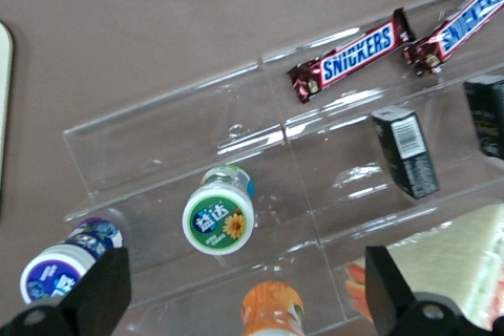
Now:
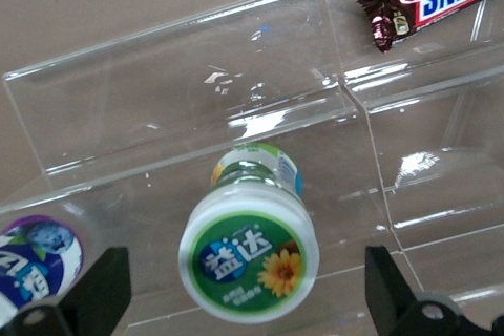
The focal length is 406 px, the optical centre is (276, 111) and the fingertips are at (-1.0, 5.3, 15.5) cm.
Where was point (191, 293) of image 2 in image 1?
[190, 240]
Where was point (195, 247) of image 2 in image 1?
[191, 214]
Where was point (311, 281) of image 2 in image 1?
[250, 230]
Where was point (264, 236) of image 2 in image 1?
[224, 207]
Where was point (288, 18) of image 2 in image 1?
[244, 85]
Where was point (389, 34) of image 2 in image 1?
[306, 92]
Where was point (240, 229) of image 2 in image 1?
[212, 204]
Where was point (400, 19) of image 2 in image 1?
[312, 83]
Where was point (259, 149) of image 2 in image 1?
[226, 167]
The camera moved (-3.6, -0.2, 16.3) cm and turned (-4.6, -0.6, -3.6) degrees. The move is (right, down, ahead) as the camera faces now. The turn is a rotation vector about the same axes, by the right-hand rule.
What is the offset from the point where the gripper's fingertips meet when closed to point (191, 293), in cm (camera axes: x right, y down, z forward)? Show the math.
In image 1: (190, 240)
Lens distortion: small
With the camera's turn undone = (190, 240) rotated by (4.6, 0.6, 3.6) degrees = (189, 199)
Parallax in y = 199 - 293 = -94 px
Pixels from centre = 199 - 111 = 88 px
Depth = (focal length × move down - pixels from centre × move ahead) / parallax = (406 × (-0.2) - 88 × 16.3) / (-94) = (-81.2 - 1434.4) / (-94) = -1515.6 / (-94) = 16.1 cm
Right of the camera = (x - centre x) × depth / focal length = (191 - 276) × 16.1 / 406 = -3.4 cm
Down from the camera = (y - centre y) × depth / focal length = (293 - 111) × 16.1 / 406 = 7.2 cm
Offset = (right, down, depth) - fingertips = (-3.4, 7.2, 16.1) - (-1.0, 5.3, 15.5) = (-2.4, 1.9, 0.6) cm
Would the fingertips close on that exact spot? no
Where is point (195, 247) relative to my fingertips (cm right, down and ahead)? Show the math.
In image 1: (191, 214)
Lens distortion: small
With the camera's turn undone = (191, 214) rotated by (4.6, 0.6, 3.6) degrees = (192, 174)
Parallax in y = 174 - 247 = -73 px
Pixels from centre = 174 - 111 = 63 px
Depth = (focal length × move down - pixels from centre × move ahead) / parallax = (406 × (-0.2) - 63 × 16.3) / (-73) = (-81.2 - 1026.9) / (-73) = -1108.1 / (-73) = 15.2 cm
Right of the camera = (x - centre x) × depth / focal length = (195 - 276) × 15.2 / 406 = -3.0 cm
Down from the camera = (y - centre y) × depth / focal length = (247 - 111) × 15.2 / 406 = 5.1 cm
Offset = (right, down, depth) - fingertips = (-3.0, 5.1, 15.2) - (-1.0, 5.3, 15.5) = (-2.0, -0.2, -0.3) cm
Would the fingertips close on that exact spot? maybe
